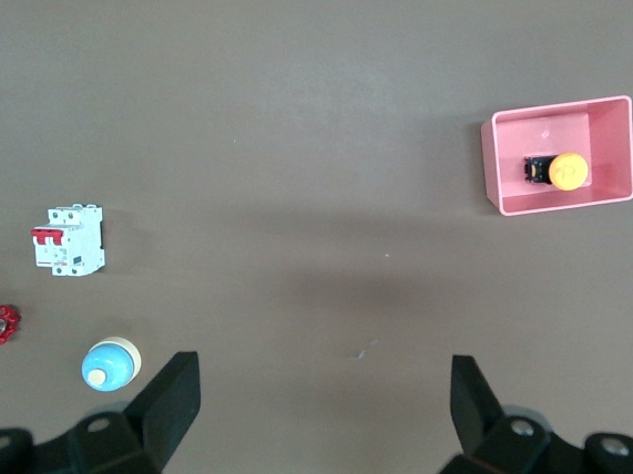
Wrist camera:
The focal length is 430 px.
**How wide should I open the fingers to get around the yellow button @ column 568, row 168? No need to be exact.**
4 centimeters or so.

